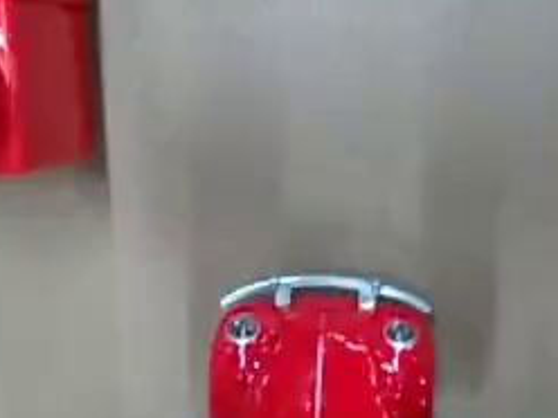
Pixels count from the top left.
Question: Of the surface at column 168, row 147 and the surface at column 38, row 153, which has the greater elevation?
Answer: The surface at column 38, row 153.

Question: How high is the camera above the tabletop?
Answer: About 0.184 m.

